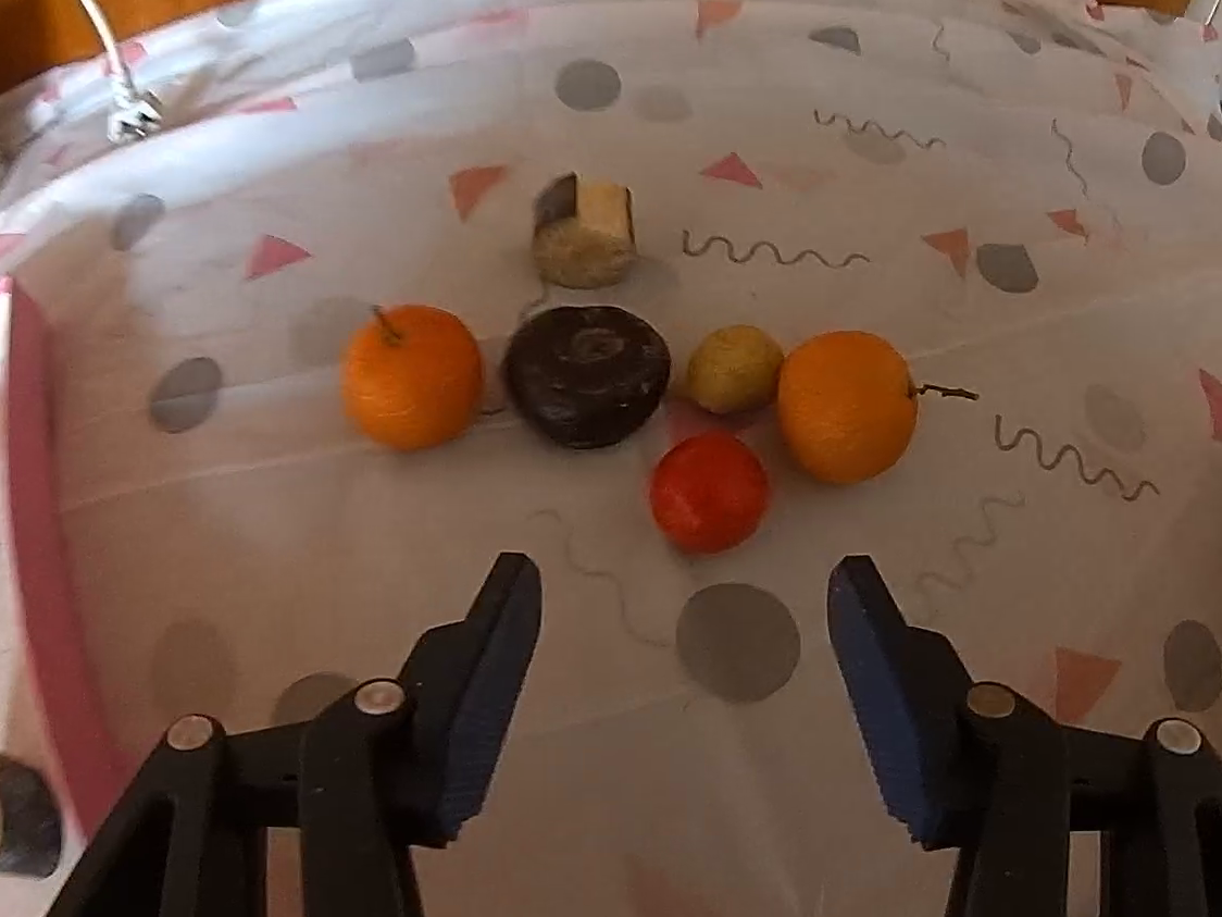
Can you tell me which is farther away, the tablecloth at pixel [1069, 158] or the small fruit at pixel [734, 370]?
The tablecloth is farther.
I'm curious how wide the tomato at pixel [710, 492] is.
I'd say 29 mm.
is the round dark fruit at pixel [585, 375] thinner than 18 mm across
No.
